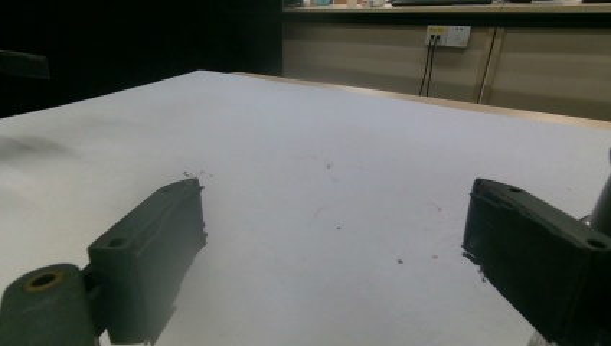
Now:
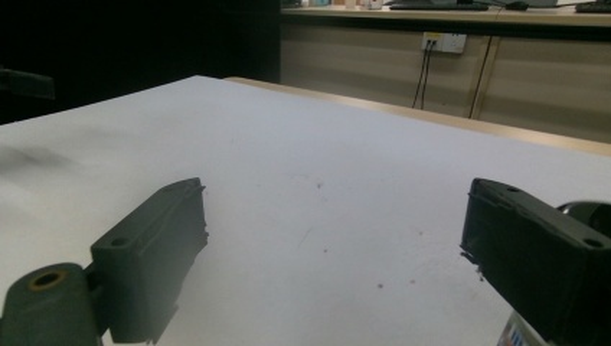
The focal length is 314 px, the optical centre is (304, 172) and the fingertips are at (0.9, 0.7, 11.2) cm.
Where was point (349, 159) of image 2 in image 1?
[359, 141]
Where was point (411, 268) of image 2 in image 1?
[432, 244]
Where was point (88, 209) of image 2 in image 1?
[89, 194]
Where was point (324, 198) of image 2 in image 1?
[335, 178]
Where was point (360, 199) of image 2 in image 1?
[373, 178]
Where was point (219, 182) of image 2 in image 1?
[224, 167]
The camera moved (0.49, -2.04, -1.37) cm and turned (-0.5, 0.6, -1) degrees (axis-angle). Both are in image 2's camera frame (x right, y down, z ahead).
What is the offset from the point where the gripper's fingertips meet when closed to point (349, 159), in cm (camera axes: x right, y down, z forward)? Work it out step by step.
In image 1: (359, 141)
Lens distortion: small
Without the rotation = (359, 141) rotated by (0.5, -0.6, 1) degrees = (356, 139)
Shift in y = 139 − 159 = -20 px
Pixels from centre = 139 − 172 = -33 px
Depth = (focal length × move down − pixels from centre × move ahead) / shift = (314 × (-2.04) − (-33) × (-1.37)) / (-20) = (-640.56 − 45.21) / (-20) = -685.77 / (-20) = 34.3 cm
Right of the camera = (x − centre x) × depth / focal length = (349 − 304) × 34.3 / 314 = 4.9 cm
Down from the camera = (y − centre y) × depth / focal length = (159 − 172) × 34.3 / 314 = -1.4 cm
From the fingertips = (right, down, depth) − fingertips = (4.9, -1.4, 34.3) − (0.9, 0.7, 11.2) = (4.0, -2.1, 23.1) cm
Would closing now pinch that exact spot? no
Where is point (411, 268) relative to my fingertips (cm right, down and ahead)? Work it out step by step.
In image 1: (432, 244)
Lens distortion: small
Without the rotation = (432, 244) rotated by (0.5, -0.6, 1) degrees = (427, 243)
Shift in y = 243 − 268 = -25 px
Pixels from centre = 243 − 172 = 71 px
Depth = (focal length × move down − pixels from centre × move ahead) / shift = (314 × (-2.04) − 71 × (-1.37)) / (-25) = (-640.56 − (-97.27)) / (-25) = -543.29 / (-25) = 21.7 cm
Right of the camera = (x − centre x) × depth / focal length = (411 − 304) × 21.7 / 314 = 7.4 cm
Down from the camera = (y − centre y) × depth / focal length = (268 − 172) × 21.7 / 314 = 6.6 cm
From the fingertips = (right, down, depth) − fingertips = (7.4, 6.6, 21.7) − (0.9, 0.7, 11.2) = (6.5, 5.9, 10.5) cm
Would closing now pinch that exact spot? no
